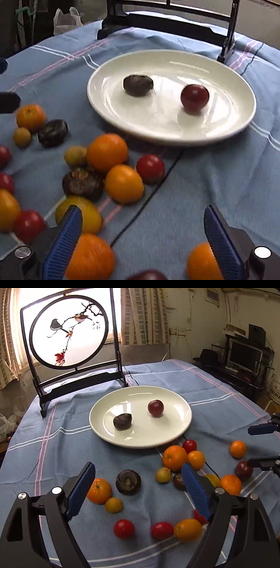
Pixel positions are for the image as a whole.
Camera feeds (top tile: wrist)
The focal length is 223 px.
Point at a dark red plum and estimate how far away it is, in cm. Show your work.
Pixel: (194, 97)
Endpoints: (181, 92), (206, 105)
Apparent size = √((206 − 181)² + (105 − 92)²) = 28 px
Real size ≈ 3.9 cm
Depth = focal length × real size ÷ apparent size = 223 × 3.9 ÷ 28 = 31.1 cm
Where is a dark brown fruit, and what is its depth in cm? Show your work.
Pixel: (138, 85)
Endpoints: (123, 86), (153, 86)
Apparent size = 153 − 123 = 30 px
Real size ≈ 4.6 cm
Depth = focal length × real size ÷ apparent size = 223 × 4.6 ÷ 30 = 34.2 cm
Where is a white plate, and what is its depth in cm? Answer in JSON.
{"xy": [244, 107], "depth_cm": 30.3}
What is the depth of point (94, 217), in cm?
18.0
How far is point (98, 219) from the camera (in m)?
0.183
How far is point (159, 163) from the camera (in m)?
0.225
